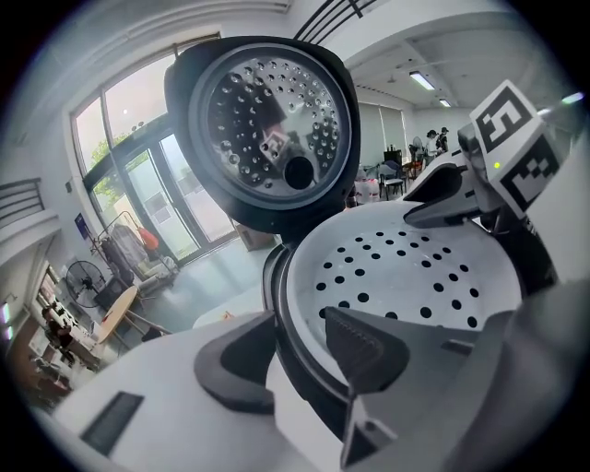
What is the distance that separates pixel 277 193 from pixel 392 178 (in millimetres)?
3736

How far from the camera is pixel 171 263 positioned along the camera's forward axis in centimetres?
211.4

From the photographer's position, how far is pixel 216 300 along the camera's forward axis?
149.6 centimetres

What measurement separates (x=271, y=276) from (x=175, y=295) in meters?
2.649

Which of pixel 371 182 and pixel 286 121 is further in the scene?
pixel 371 182

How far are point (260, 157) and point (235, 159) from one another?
3.0 centimetres

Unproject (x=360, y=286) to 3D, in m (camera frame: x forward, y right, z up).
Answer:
(0.130, 0.064, -0.048)

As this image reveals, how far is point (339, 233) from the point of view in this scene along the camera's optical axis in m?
0.161

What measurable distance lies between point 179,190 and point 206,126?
2864mm

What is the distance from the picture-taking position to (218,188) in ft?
0.430

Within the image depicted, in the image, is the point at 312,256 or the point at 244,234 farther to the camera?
the point at 244,234

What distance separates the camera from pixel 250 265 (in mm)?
1880

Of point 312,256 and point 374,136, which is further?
point 374,136

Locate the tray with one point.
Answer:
[395,276]

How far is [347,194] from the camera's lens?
0.229 metres

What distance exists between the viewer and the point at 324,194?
0.213m

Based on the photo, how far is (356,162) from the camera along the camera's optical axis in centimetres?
21.4

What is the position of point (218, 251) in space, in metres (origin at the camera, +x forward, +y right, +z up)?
(2.481, -1.553, -0.236)
